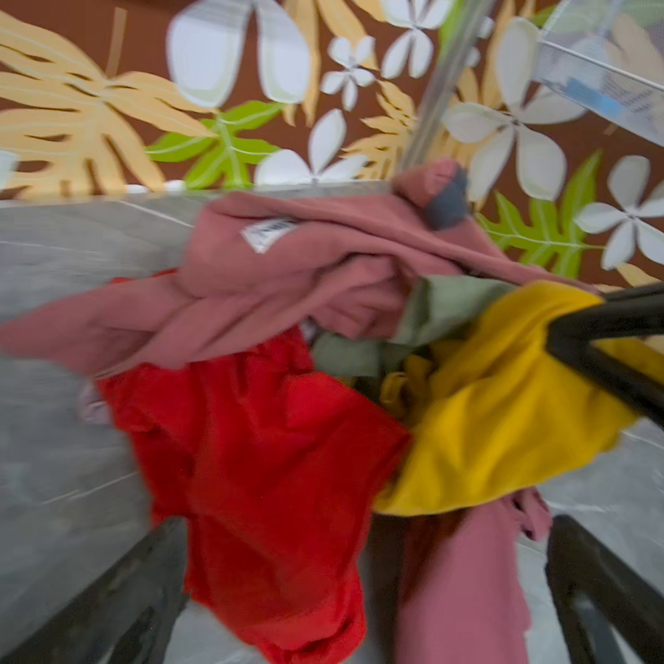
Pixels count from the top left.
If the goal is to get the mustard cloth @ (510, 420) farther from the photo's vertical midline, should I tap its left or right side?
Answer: Left.
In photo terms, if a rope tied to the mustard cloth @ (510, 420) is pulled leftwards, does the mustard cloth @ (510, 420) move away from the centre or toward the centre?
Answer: Toward the centre.
